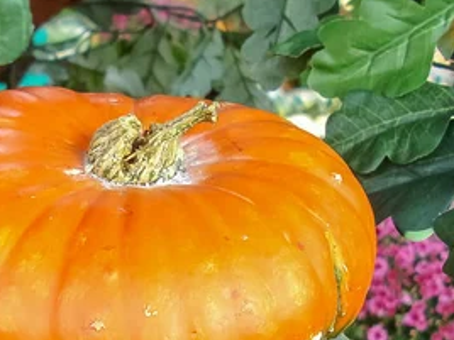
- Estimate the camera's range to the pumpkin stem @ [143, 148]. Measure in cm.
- 78.1 centimetres.
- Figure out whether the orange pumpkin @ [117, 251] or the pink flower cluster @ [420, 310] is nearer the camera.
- The orange pumpkin.
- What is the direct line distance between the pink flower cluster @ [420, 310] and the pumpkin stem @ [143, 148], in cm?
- 86.0 centimetres.
